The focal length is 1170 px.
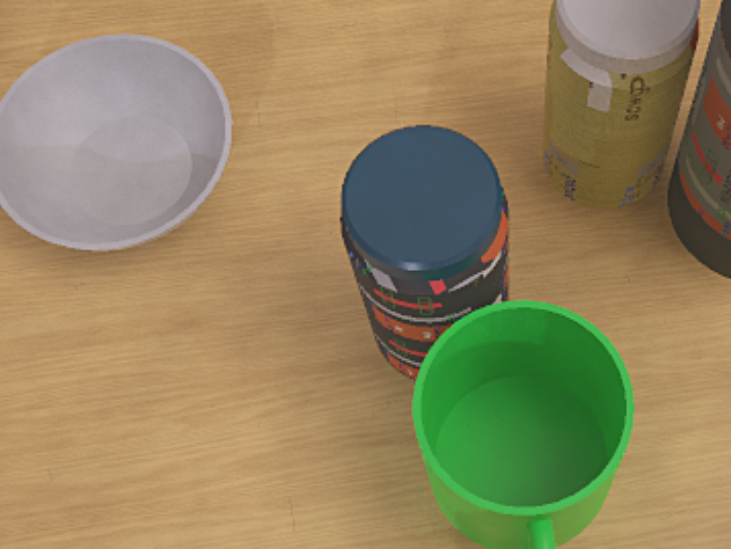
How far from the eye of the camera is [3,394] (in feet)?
1.861

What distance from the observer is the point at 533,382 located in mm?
536

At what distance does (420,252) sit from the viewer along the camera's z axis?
0.416m

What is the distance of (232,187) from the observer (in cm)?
59.5

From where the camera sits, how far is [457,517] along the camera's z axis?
0.483m

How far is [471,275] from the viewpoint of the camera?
1.414 feet

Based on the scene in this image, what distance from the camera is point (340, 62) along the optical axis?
2.018 feet

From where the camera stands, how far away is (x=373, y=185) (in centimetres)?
42.8
